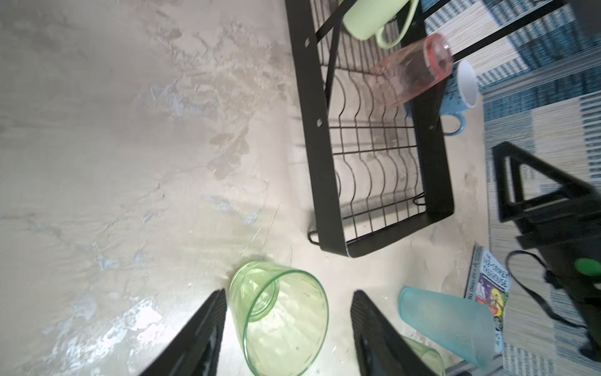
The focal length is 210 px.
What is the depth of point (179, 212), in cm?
22.5
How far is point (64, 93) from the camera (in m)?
0.188
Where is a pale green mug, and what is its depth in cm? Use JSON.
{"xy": [366, 18], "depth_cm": 32.1}
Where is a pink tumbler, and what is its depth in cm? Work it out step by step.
Pixel: (420, 64)
Opposite edges: (405, 46), (429, 88)
Size in the image = sqrt((429 - 405)**2 + (88 - 46)**2) = 48 px
Actual size ~ 7.2 cm
Distance from the camera = focal length * actual size / size in the image = 210 * 7.2 / 48 = 31.5 cm
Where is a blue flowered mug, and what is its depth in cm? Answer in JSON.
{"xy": [460, 99], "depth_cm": 37.1}
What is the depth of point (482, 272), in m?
0.536
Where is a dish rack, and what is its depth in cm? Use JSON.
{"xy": [376, 152], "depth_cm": 38.3}
